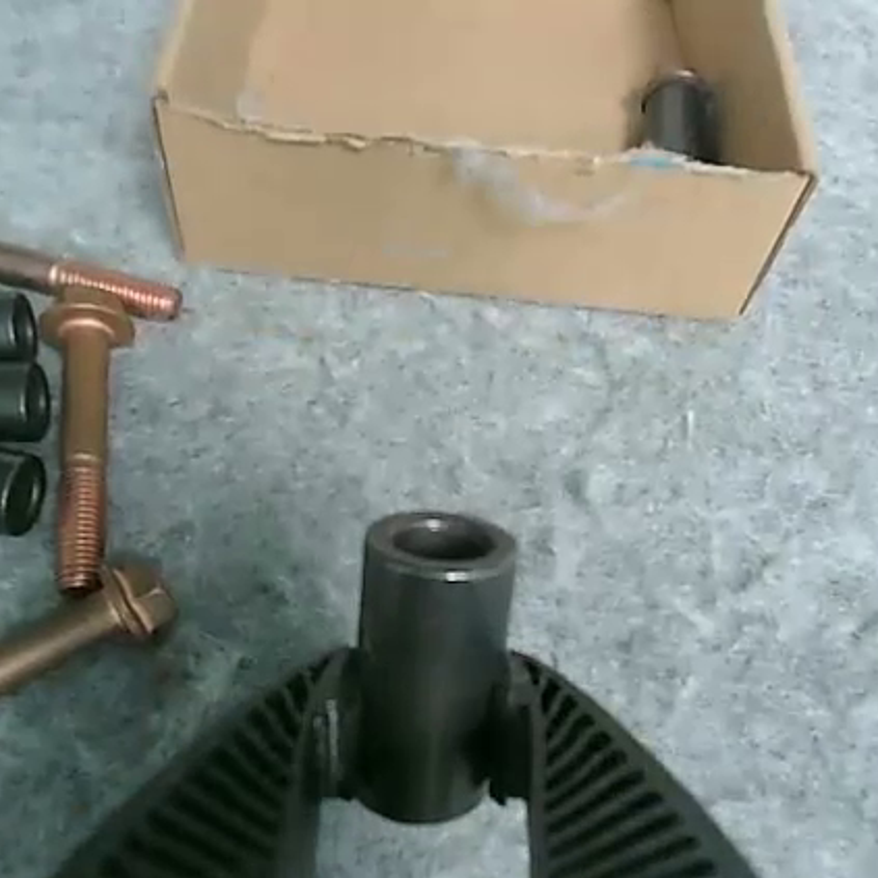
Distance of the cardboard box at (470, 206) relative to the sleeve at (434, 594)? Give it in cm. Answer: 14 cm
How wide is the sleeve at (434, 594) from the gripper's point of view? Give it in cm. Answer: 2 cm
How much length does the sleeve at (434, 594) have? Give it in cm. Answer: 4 cm
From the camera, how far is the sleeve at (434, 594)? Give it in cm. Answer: 11 cm
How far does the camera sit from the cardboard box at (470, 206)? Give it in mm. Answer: 227 mm
